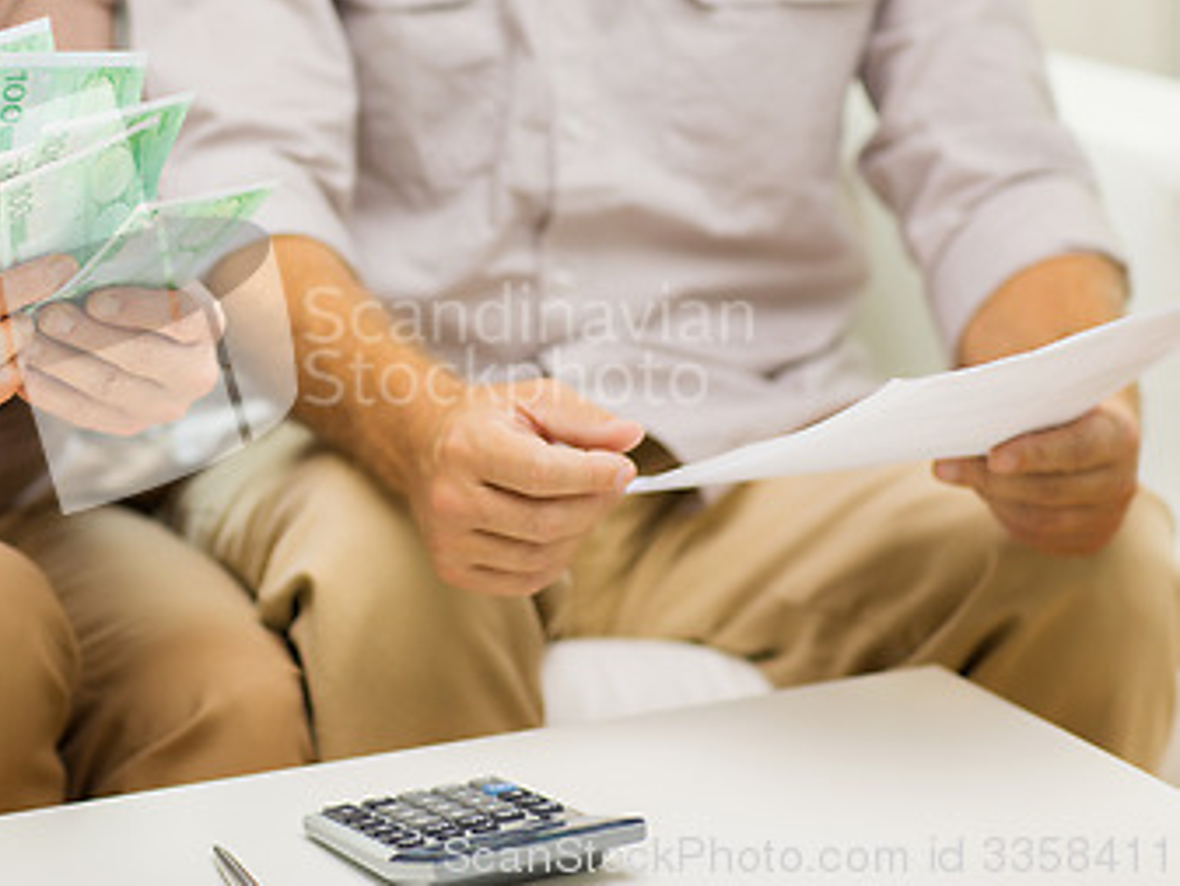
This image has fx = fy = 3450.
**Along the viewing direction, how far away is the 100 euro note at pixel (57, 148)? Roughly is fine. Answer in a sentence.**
The estimated depth of the 100 euro note at pixel (57, 148) from the camera is 1.4m.

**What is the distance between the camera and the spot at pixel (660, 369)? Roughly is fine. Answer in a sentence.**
From the viewpoint of this photo, the spot at pixel (660, 369) is 2.1m away.

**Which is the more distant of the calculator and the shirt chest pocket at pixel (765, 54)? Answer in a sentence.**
Between the shirt chest pocket at pixel (765, 54) and the calculator, the one that lies farther from the camera is the shirt chest pocket.

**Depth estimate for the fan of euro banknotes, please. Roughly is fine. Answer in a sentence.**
From the viewpoint of this photo, the fan of euro banknotes is 1.4m away.

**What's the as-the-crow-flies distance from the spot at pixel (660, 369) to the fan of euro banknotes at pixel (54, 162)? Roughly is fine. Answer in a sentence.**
Going straight from the spot at pixel (660, 369) to the fan of euro banknotes at pixel (54, 162) covers 0.7m.

